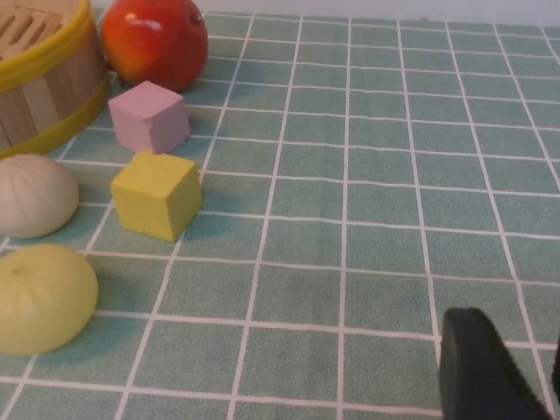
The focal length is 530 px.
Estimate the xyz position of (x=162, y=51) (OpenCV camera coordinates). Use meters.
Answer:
(-0.085, -0.115, 0.393)

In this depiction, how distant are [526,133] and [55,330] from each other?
34.5cm

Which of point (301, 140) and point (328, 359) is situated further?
point (301, 140)

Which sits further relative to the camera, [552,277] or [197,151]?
[197,151]

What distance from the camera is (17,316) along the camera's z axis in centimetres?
24.0

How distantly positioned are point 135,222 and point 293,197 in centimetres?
9.9

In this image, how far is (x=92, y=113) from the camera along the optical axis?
0.41m

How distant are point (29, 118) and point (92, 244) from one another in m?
0.11

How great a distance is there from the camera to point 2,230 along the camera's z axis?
0.31m

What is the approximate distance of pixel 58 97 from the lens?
0.37 meters

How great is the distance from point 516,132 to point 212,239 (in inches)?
9.74

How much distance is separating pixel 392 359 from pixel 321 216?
0.11 m

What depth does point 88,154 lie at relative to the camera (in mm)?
381

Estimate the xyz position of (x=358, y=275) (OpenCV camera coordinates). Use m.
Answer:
(0.044, 0.037, 0.294)

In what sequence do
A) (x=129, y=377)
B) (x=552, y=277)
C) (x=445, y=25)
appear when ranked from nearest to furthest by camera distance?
(x=129, y=377), (x=552, y=277), (x=445, y=25)

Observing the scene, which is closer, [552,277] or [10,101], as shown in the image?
[552,277]

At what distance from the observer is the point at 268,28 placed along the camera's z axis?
0.53 metres

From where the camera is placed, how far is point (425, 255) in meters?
0.30

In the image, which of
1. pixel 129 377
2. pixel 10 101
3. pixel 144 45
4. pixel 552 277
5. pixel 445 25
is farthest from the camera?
pixel 445 25

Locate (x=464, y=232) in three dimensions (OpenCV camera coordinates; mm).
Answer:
(113, 14, 318)

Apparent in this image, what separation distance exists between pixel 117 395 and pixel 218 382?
45mm

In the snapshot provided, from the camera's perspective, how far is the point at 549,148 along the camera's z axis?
0.38 meters

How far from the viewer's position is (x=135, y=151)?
0.38 metres
